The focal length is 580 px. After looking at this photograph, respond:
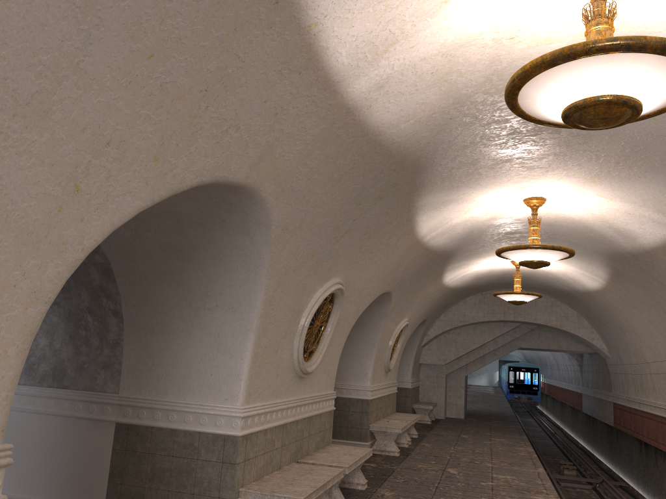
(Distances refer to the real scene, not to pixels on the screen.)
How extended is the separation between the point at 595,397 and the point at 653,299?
10542mm

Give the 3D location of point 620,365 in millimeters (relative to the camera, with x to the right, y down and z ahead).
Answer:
(7484, 3019, 14998)

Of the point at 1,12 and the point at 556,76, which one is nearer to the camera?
the point at 1,12

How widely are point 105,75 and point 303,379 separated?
16.5 feet

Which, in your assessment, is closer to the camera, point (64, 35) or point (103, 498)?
point (64, 35)

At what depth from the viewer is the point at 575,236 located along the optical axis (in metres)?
9.48

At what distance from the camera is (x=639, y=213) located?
7.27 meters

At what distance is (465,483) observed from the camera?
862 cm

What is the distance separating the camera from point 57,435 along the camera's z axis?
566cm

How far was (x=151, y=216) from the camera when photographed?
4.80 m

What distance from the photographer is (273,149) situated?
3.92m

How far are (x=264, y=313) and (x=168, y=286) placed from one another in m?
0.94

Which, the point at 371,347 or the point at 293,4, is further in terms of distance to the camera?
the point at 371,347

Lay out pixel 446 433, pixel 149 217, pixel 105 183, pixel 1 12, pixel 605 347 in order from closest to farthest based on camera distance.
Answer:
pixel 1 12
pixel 105 183
pixel 149 217
pixel 446 433
pixel 605 347

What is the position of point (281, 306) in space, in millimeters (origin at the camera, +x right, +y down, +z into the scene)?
(-504, 561, 5688)

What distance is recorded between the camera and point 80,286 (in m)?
5.65

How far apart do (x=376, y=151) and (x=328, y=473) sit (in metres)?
3.43

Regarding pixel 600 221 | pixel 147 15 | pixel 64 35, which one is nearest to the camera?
pixel 64 35

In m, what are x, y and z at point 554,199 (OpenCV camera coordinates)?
(2.99, -0.67, 7.78)

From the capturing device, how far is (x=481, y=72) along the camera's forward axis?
436 cm

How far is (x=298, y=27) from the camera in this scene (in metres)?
3.11

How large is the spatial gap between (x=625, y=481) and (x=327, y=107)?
15141 millimetres

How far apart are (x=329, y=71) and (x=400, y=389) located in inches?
556
